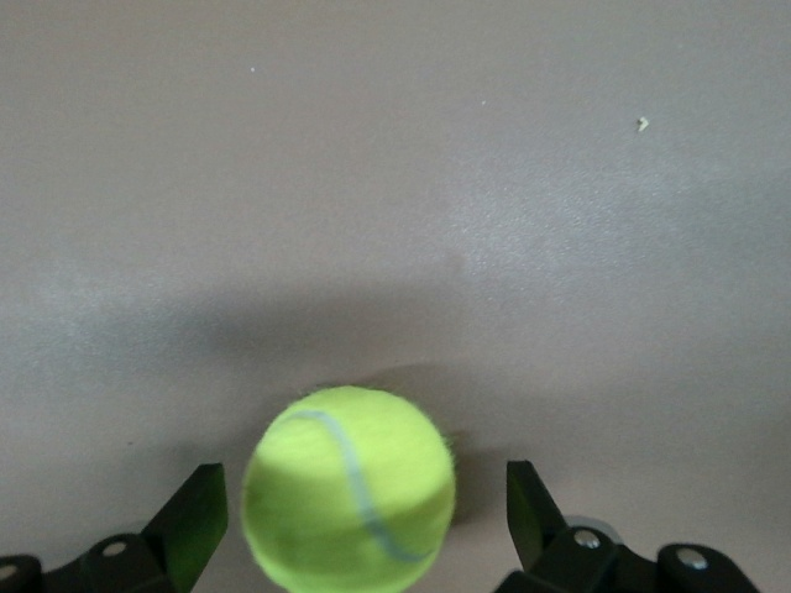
the tennis ball at 350,491 fingertip range	2 centimetres
